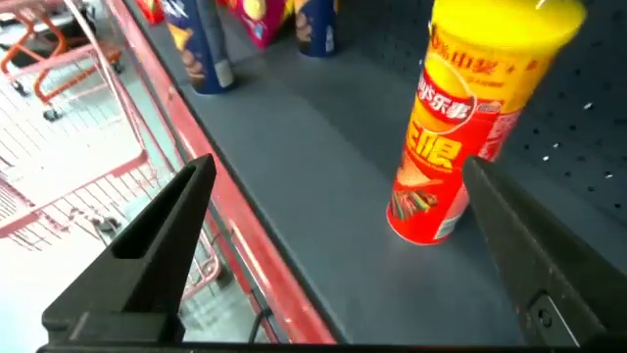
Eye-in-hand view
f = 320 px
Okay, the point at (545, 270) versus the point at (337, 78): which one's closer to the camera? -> The point at (545, 270)
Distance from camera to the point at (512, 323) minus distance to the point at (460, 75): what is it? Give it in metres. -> 0.10 m
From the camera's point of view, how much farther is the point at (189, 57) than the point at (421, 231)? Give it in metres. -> 0.12 m
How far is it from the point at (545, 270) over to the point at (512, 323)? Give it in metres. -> 0.23 m
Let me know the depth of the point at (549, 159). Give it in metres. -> 0.35 m
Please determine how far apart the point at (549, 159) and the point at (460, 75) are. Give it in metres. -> 0.26 m
